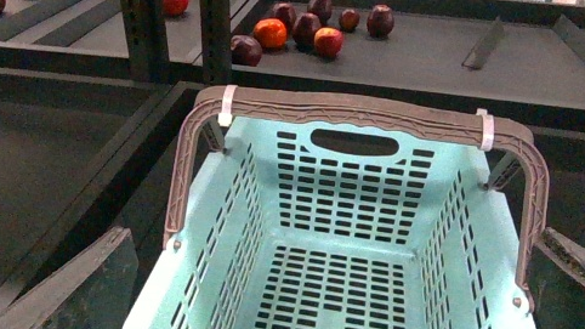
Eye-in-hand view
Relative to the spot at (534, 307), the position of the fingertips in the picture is higher.
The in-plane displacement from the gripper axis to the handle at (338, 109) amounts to 3 cm to the right and 10 cm down.
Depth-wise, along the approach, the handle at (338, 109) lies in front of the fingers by 25 cm.
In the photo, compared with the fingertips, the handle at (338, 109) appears higher.
